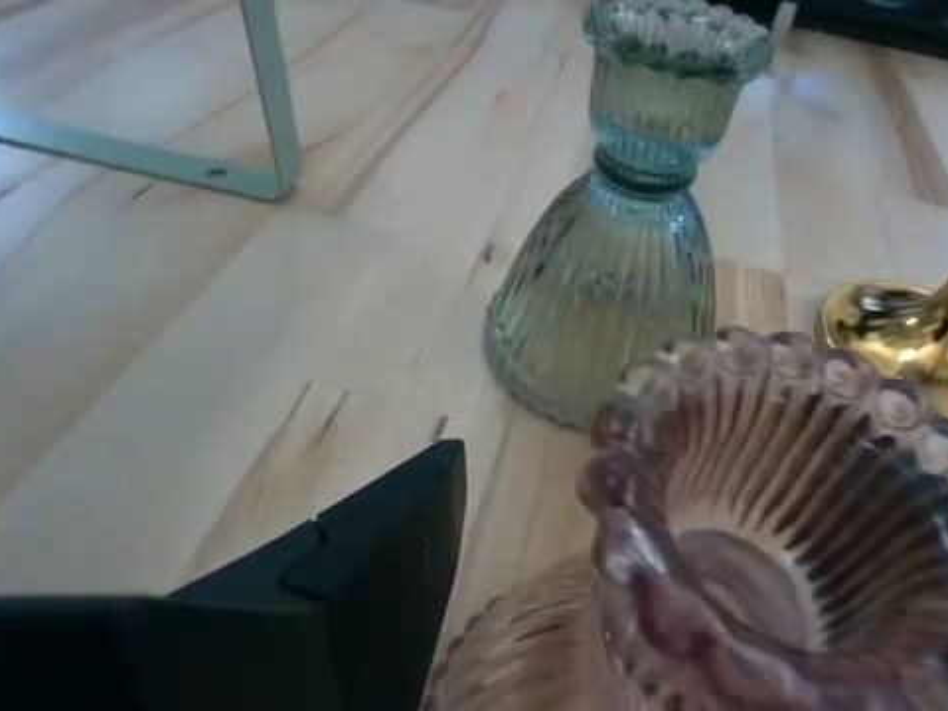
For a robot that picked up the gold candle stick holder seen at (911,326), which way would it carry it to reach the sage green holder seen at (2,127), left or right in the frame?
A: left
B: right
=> A
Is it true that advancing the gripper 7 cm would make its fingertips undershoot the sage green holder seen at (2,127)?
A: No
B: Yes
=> B
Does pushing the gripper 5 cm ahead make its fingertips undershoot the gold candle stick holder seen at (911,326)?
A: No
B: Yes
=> B
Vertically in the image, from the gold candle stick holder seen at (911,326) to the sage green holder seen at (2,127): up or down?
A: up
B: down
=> A
